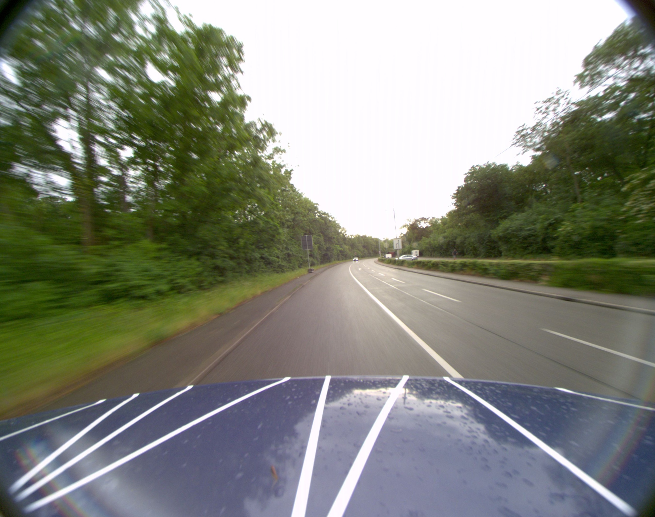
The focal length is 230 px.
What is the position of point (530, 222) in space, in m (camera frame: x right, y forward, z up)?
(23.18, 26.47, 4.47)

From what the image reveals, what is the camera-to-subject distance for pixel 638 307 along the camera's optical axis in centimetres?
607

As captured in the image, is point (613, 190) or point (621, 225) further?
point (613, 190)

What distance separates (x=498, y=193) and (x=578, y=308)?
35.5 m

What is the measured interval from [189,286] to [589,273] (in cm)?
1468

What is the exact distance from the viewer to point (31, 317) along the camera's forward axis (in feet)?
15.2

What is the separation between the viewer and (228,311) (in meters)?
6.90

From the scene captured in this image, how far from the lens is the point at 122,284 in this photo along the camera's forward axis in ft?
22.5

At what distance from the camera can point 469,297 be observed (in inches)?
349

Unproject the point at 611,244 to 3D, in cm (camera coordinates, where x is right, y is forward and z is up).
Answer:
(2205, 1796, 129)

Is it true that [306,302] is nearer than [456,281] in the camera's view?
Yes

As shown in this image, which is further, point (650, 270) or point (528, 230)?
point (528, 230)

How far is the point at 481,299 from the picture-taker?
27.3 ft

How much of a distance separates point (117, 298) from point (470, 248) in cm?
5300

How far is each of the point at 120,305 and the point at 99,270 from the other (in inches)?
52.3

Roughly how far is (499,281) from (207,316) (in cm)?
1351

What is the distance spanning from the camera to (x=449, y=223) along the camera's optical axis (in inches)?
2556

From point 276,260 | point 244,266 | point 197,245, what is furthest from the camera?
point 276,260

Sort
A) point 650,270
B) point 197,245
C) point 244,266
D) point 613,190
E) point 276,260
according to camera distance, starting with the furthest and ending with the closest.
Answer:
point 613,190
point 276,260
point 244,266
point 197,245
point 650,270

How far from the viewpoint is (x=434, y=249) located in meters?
69.1

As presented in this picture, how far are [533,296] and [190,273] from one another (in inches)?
513

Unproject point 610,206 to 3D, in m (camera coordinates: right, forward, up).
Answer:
(23.34, 19.06, 4.48)

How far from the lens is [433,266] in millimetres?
21173
